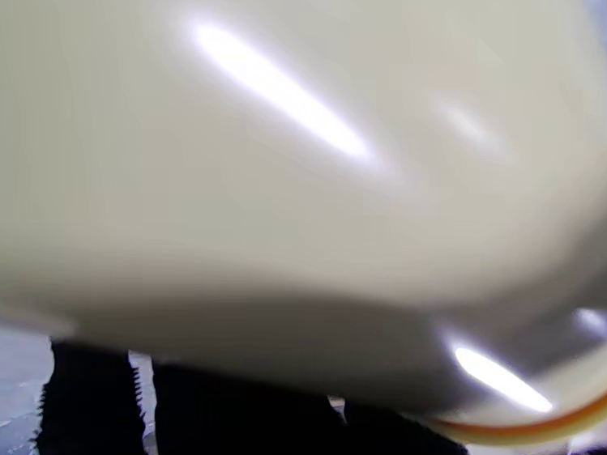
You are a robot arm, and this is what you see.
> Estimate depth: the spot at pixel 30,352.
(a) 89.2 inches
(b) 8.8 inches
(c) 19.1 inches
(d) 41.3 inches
b
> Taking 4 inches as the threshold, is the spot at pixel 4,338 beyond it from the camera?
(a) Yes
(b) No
a
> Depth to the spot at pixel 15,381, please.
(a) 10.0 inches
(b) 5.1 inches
a
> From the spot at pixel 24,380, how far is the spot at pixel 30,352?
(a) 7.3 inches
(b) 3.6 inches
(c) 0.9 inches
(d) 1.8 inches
d
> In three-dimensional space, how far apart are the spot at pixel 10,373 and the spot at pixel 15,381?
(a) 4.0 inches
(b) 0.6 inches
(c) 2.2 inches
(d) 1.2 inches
b
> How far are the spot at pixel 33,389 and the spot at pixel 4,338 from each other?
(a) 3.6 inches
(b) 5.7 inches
a
